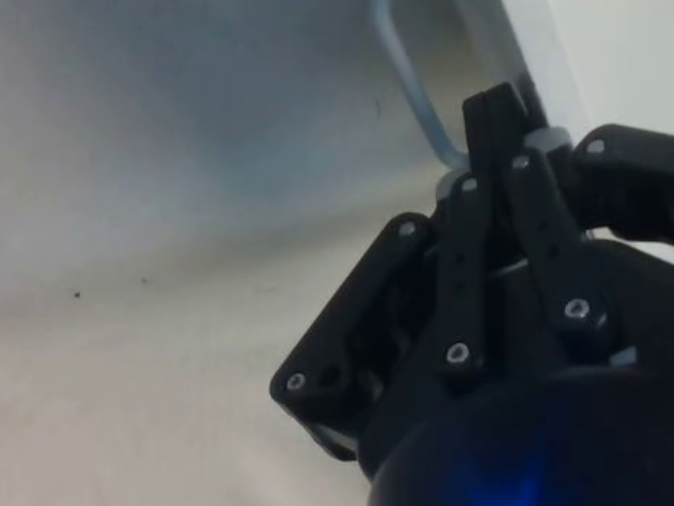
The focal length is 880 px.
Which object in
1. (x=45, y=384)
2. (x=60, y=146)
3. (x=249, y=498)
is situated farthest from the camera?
(x=249, y=498)

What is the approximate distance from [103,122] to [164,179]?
42 mm

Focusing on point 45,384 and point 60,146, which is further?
point 45,384

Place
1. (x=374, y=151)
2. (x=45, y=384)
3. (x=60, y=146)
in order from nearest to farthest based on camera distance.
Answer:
(x=60, y=146), (x=45, y=384), (x=374, y=151)

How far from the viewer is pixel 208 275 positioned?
0.50m

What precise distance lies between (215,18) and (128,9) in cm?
4.3

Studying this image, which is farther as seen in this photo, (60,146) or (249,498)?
(249,498)

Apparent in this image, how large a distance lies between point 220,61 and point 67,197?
0.337 ft

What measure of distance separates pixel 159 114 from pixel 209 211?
6.0 cm

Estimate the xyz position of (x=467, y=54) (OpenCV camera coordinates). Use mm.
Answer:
(76, -117, 517)

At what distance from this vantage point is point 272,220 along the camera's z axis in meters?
0.50

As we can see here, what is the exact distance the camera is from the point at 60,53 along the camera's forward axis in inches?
16.84

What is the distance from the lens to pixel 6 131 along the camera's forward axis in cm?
43.0

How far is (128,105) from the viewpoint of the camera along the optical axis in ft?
1.47

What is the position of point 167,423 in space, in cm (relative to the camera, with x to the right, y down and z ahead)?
(-9.8, 9.9, 52.1)

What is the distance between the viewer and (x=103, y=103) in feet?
1.46

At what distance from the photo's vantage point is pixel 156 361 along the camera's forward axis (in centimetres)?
50.4

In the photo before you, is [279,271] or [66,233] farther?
[279,271]

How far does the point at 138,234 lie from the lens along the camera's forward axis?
0.47 metres

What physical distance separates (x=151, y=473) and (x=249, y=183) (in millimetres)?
182

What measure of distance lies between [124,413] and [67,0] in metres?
0.22

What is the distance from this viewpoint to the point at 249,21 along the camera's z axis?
1.504 feet

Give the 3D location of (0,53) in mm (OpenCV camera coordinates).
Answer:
(-153, -91, 418)
